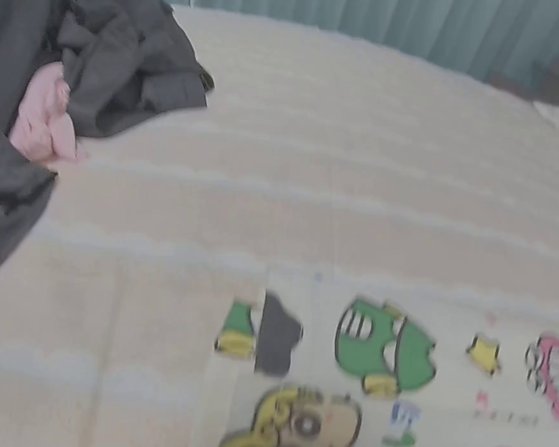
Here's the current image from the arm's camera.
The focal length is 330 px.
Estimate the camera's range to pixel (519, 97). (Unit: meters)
1.235m
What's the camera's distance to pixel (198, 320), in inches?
5.6in
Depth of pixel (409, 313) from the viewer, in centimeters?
14.6cm
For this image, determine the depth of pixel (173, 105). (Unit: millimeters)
318mm
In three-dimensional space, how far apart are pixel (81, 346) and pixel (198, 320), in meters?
0.052m
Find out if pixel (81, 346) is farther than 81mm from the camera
yes
